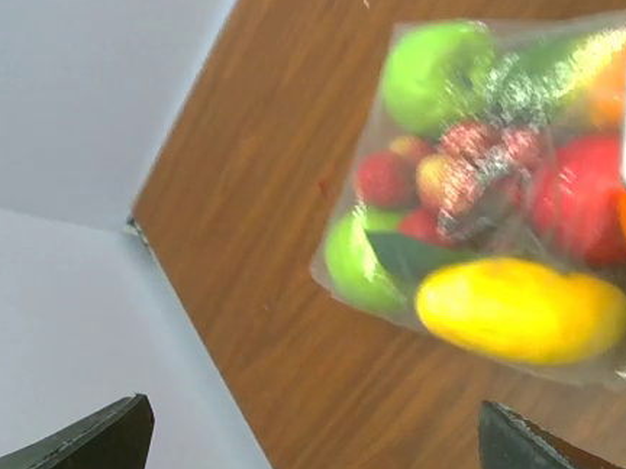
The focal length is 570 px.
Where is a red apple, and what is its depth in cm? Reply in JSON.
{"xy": [577, 187], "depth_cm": 30.2}
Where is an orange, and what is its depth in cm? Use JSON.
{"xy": [610, 84], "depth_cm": 30.0}
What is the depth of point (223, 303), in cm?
63.3
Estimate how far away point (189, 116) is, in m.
0.72
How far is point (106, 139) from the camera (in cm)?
71.7
